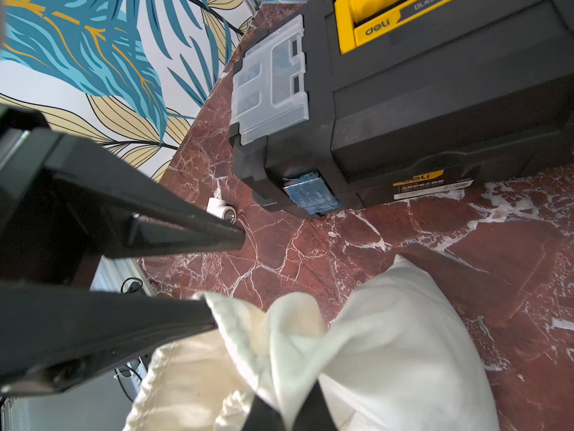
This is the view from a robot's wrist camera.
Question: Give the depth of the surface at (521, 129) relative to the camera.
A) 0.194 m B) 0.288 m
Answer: A

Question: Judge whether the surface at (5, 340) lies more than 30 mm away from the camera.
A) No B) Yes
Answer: B

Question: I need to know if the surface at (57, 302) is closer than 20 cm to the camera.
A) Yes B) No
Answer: A

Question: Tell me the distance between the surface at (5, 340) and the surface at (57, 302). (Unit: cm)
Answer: 1.2 cm.

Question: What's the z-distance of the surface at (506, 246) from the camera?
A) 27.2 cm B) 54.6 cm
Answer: A

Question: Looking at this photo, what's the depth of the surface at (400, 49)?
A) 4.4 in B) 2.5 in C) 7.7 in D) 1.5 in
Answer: C

